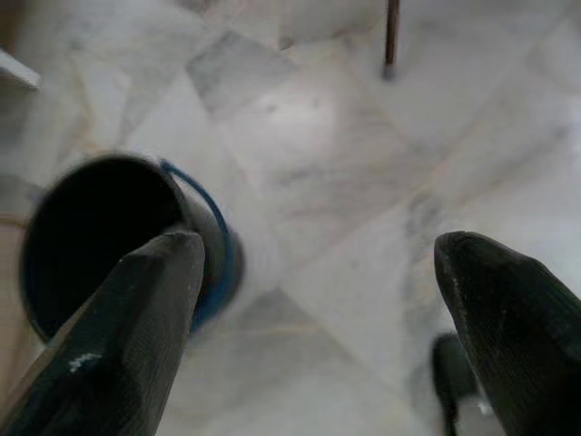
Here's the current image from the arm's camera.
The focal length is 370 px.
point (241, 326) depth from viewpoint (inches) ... 28.3
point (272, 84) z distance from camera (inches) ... 32.8
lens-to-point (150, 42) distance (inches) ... 37.0
